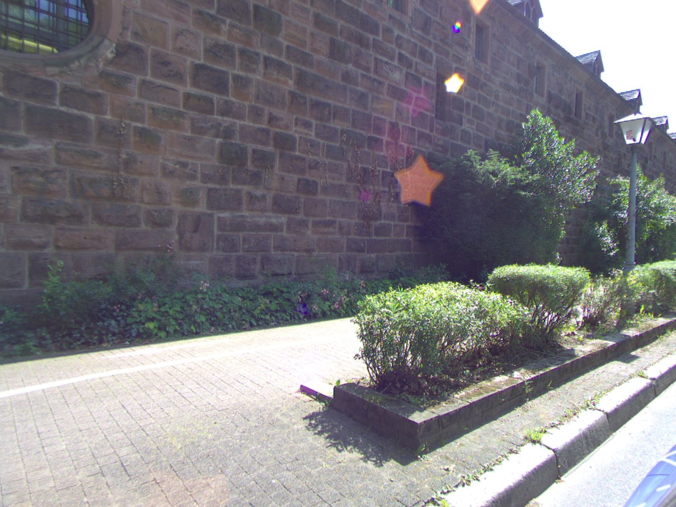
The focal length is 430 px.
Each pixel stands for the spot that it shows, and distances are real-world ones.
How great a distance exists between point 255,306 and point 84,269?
99.5 inches

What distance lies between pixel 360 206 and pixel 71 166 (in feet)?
19.1

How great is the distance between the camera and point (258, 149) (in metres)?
8.04

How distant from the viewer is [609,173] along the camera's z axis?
21675mm

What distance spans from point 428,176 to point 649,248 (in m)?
18.1

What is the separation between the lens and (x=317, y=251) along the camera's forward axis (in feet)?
29.9

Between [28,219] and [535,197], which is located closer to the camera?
[28,219]

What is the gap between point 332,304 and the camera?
7516 millimetres

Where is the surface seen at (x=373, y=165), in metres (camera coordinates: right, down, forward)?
(0.83, -2.03, 10.16)

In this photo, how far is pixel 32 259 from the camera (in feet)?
18.9

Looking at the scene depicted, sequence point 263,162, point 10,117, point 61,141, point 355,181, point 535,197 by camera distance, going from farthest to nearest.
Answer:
1. point 535,197
2. point 355,181
3. point 263,162
4. point 61,141
5. point 10,117

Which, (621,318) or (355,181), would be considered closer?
(621,318)

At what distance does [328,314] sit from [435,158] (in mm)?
6005

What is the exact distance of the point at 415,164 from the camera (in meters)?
11.2

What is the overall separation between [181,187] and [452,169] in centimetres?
690

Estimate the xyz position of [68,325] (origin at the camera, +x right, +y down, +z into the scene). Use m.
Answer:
(-3.23, 0.83, 5.09)

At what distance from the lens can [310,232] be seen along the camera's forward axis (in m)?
8.99

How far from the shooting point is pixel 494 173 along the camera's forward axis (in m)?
11.5

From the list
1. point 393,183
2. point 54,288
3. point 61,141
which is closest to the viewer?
point 54,288

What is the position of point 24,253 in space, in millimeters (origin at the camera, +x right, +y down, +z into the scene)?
(-4241, -4, 5709)

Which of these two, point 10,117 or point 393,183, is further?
point 393,183

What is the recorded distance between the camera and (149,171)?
674cm

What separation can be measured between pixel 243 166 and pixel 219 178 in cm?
54
